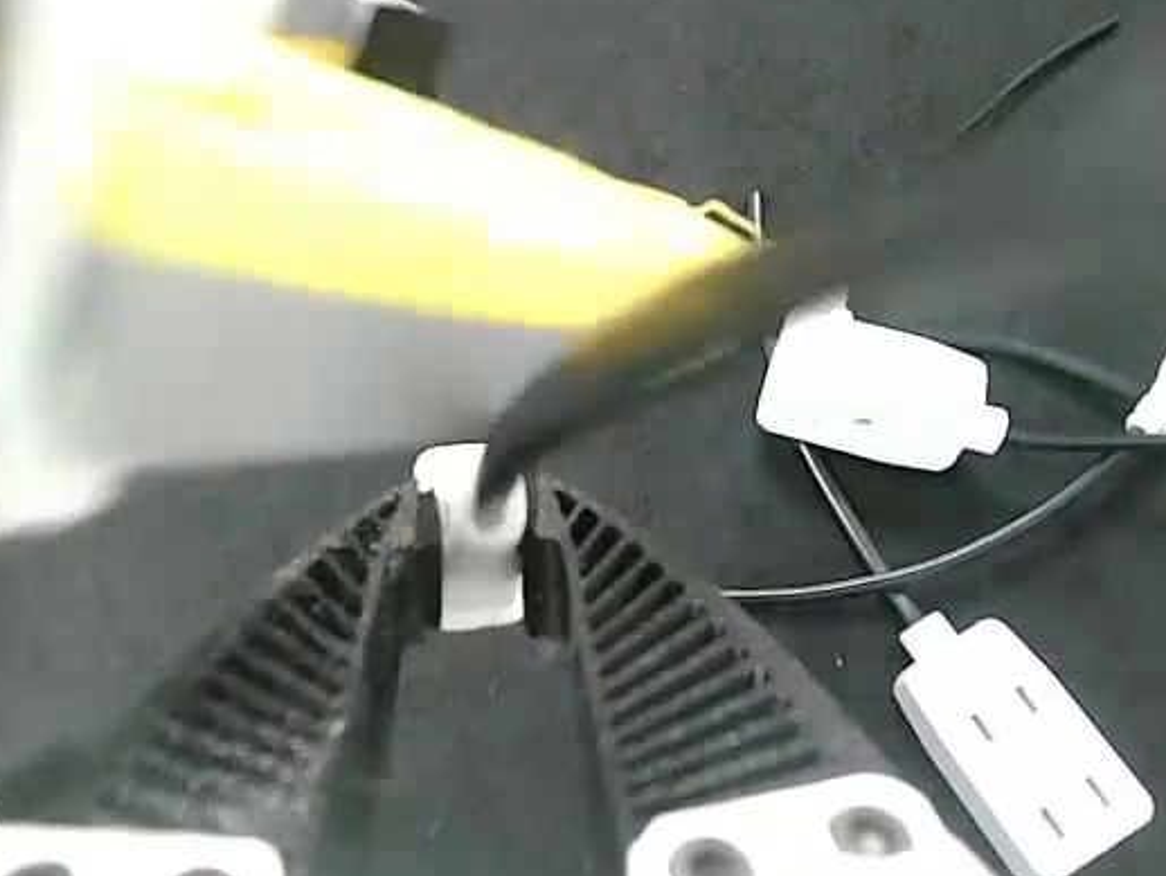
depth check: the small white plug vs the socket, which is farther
The socket
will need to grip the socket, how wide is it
33 mm
